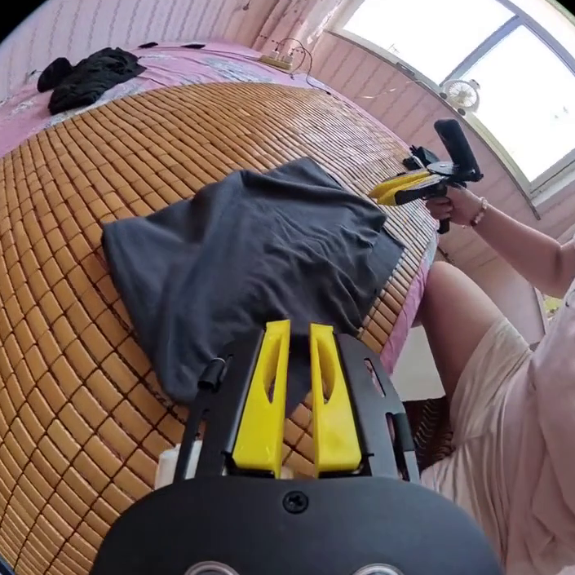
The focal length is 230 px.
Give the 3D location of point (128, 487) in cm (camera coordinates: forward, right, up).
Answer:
(12.7, -15.2, -17.2)

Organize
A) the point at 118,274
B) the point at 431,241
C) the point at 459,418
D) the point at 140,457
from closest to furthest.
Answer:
the point at 140,457 < the point at 118,274 < the point at 459,418 < the point at 431,241

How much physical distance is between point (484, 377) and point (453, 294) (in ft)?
0.661

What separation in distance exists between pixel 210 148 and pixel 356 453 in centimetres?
49.2

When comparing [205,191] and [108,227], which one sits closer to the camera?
[108,227]

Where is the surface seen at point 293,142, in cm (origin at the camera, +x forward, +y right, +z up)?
(50.8, 0.8, 35.6)

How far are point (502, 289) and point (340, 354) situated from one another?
1.925 meters

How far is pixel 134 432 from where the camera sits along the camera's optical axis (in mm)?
158

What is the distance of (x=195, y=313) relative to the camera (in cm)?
23.2

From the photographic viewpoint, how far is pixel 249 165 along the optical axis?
1.314 ft

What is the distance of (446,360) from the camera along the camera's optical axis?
1.262ft

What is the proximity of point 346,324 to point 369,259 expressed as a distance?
14.6 centimetres

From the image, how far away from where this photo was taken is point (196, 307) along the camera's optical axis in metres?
0.236

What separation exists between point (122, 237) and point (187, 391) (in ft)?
0.631

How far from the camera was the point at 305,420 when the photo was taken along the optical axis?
21.9 cm

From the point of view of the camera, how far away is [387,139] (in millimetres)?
908

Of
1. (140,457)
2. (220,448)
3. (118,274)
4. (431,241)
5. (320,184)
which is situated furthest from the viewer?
(431,241)

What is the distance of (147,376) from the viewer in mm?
187

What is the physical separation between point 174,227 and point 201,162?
0.164 m

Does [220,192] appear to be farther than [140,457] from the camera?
Yes

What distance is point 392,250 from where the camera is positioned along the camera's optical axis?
0.432 metres

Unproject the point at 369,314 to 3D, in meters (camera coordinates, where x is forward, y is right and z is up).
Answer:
(0.328, 0.123, -0.039)

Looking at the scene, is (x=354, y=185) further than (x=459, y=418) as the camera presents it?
Yes
